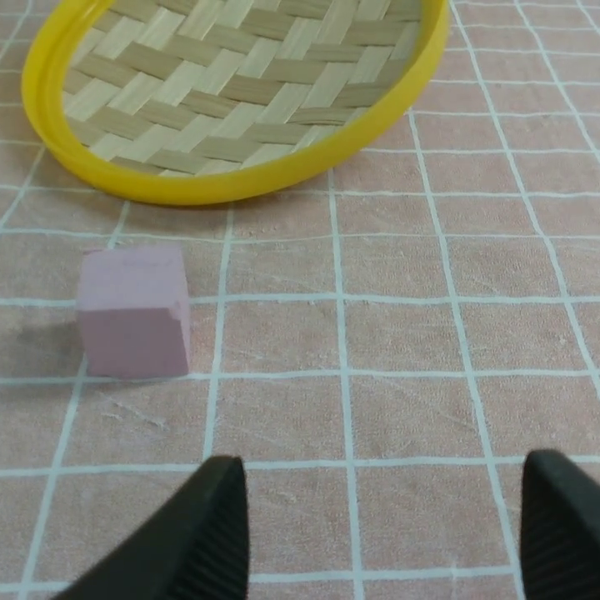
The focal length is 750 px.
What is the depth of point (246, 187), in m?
0.340
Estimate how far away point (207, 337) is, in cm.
29.4
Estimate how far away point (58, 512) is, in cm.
23.6
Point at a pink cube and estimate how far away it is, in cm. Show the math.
Location: (131, 286)
Edge pixels: (129, 249), (137, 378)
Size in pixels = √((137 - 129)² + (378 - 249)²) = 129 px
True size ≈ 4.7 cm
Depth = focal length × true size / size in pixels = 750 × 4.7 / 129 = 27.3 cm
